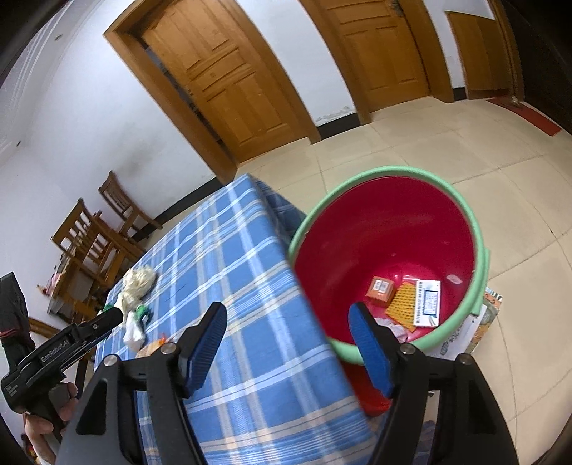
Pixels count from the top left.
> Which one's nearer, the point at (409,153) or the point at (190,114)? Reply in plain English.
The point at (409,153), by the look of it.
> Please report how much more distance separates the camera from the point at (440,121) than from the point at (430,175). Reply in plain English.
Around 0.884 m deeper.
> How much larger is the depth of the point at (442,100) than that of the point at (245,232)? Reply in plain English.
by 0.941 m
> What depth would a depth sensor at the camera report for the point at (152,258)? Reply in plain English.
Approximately 0.442 m.
> How far apart are the point at (430,175) and the point at (245,232) in real space, point to point? Reply in plain English.
They're about 0.260 m apart.
> Measure the point at (440,121) to the point at (442,100), straight line. Reply in plain English.
It's about 0.504 m.
